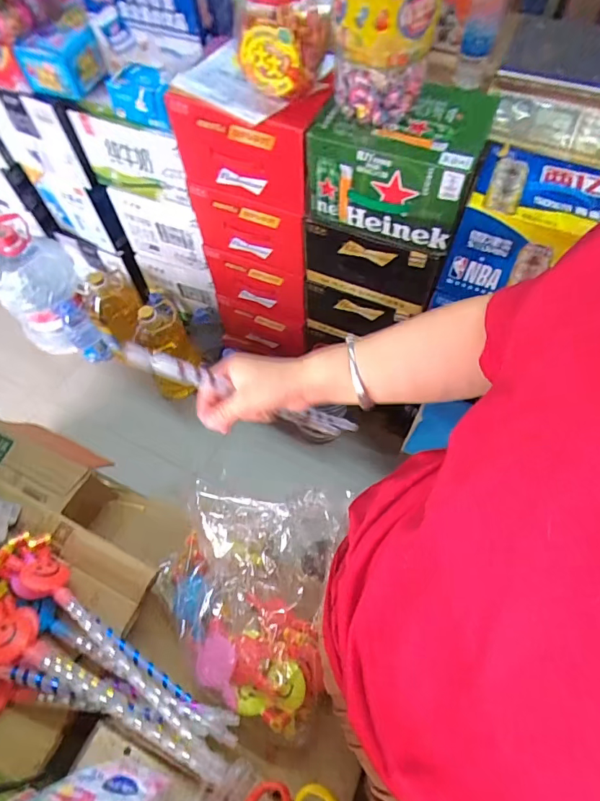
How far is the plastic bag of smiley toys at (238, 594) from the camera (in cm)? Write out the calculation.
Endpoints: (292, 500), (293, 740)
Real span: about 26.4 cm
Span in pixels = sqrt((293 - 292)^2 + (740 - 500)^2) = 240 px
Focal length: about 460 px
Depth = focal length * real span / span in pixels = 460 * 26.4 / 240 = 50.6 cm
